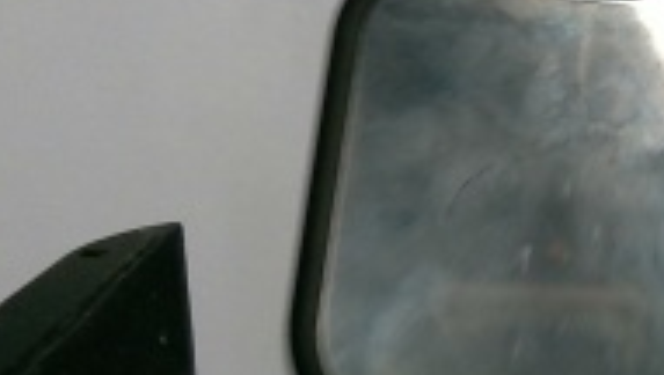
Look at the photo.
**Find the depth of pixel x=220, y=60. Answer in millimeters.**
around 211mm

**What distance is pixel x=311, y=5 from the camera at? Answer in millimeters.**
around 209mm

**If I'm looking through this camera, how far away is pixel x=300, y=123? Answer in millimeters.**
around 201mm

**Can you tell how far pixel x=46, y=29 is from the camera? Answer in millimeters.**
around 225mm

